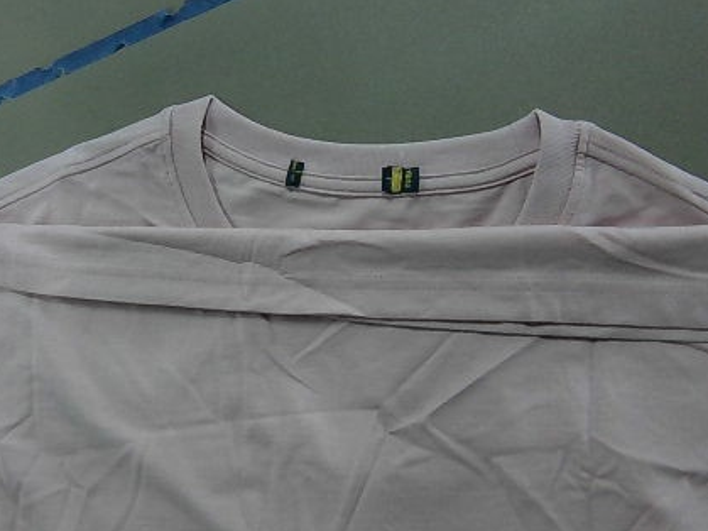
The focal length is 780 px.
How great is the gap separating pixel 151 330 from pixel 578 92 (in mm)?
226

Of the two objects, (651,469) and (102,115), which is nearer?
(651,469)

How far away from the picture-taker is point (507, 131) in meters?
0.352

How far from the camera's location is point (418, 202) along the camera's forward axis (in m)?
0.359

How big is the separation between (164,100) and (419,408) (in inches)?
7.69

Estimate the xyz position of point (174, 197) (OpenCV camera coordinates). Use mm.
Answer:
(-88, -34, 380)

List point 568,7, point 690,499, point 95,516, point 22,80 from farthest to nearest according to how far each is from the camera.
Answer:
point 22,80
point 95,516
point 568,7
point 690,499

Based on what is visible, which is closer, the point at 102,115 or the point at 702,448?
the point at 702,448

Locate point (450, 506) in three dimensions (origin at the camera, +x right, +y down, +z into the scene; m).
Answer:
(0.042, 0.106, 0.346)

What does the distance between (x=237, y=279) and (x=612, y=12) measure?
0.202 m

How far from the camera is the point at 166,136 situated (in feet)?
1.255

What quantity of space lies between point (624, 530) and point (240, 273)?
0.201 meters

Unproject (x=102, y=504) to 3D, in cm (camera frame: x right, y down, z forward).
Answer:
(-12.7, 12.0, 38.1)

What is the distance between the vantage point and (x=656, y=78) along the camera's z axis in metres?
0.340

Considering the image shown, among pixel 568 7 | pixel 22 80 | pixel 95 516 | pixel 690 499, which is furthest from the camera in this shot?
pixel 22 80

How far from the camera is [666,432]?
12.98 inches

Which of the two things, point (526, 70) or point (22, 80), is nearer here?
point (526, 70)

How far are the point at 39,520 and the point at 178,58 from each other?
24.5 centimetres

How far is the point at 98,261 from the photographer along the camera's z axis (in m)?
0.388

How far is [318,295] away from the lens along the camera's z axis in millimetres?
364

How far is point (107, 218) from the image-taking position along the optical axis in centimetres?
38.9

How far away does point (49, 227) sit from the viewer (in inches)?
15.57

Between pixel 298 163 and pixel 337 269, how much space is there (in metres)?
0.054
